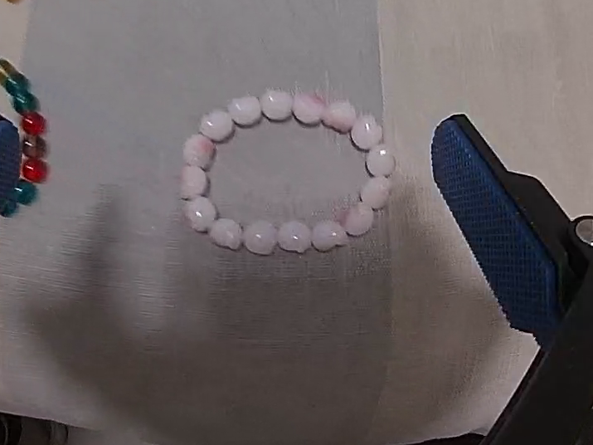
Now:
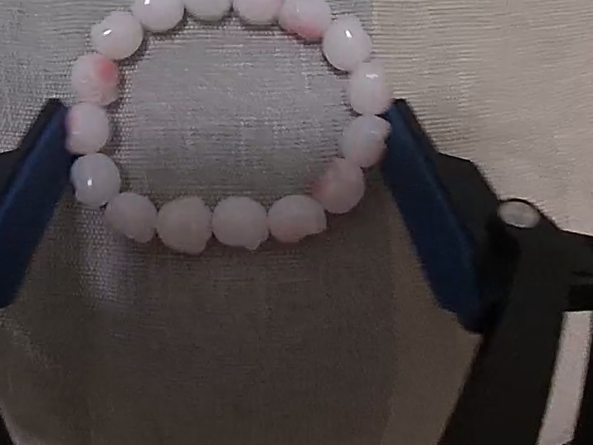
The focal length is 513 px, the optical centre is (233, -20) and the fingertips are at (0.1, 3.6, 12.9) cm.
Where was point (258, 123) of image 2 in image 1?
[308, 180]
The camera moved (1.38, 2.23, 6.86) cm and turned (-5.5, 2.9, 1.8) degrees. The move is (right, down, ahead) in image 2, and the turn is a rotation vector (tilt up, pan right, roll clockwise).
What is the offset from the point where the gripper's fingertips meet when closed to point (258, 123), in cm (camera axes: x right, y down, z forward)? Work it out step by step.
Same point in image 1: (308, 180)
Lens distortion: too large to triangulate
Depth by eye ~ 11.1 cm
Right of the camera = (x - centre x) * depth / focal length = (258 - 233) * 11.1 / 513 = 0.5 cm
Down from the camera = (y - centre y) * depth / focal length = (123 - (-20)) * 11.1 / 513 = 3.1 cm
From the fingertips = (right, down, depth) - fingertips = (0.5, 3.1, 11.1) - (0.1, 3.6, 12.9) = (0.4, -0.5, -1.8) cm
Between the fingers? yes
